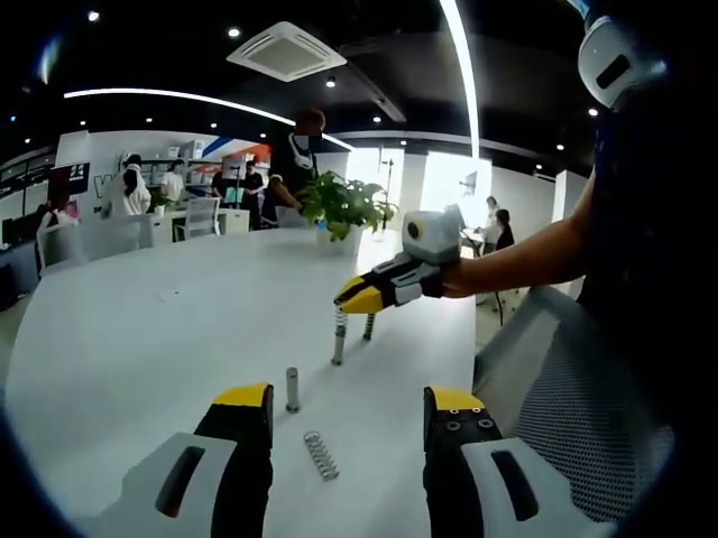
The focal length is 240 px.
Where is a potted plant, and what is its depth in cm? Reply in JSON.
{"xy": [334, 202], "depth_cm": 83.9}
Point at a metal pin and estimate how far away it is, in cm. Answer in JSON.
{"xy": [293, 374], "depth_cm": 20.7}
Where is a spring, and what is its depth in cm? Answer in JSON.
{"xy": [328, 470], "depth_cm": 15.6}
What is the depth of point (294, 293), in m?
0.54
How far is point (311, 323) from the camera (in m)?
0.41
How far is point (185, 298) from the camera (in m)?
0.42
